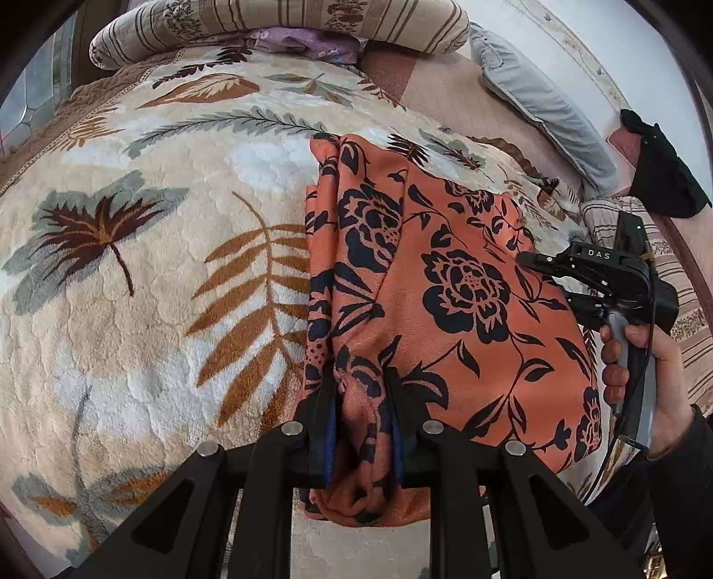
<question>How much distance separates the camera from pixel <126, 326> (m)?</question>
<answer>Roughly 0.103 meters from the viewpoint.</answer>
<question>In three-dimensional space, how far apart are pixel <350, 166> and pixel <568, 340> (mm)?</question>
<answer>Close to 201 millimeters.</answer>
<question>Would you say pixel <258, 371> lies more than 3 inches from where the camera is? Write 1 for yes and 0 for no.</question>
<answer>1</answer>
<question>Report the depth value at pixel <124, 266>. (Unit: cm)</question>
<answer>That's 11.5 centimeters.</answer>
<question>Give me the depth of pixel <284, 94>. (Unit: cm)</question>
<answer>I'd estimate 29.0 centimeters.</answer>
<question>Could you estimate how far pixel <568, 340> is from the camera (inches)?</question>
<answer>It's about 6.3 inches away.</answer>
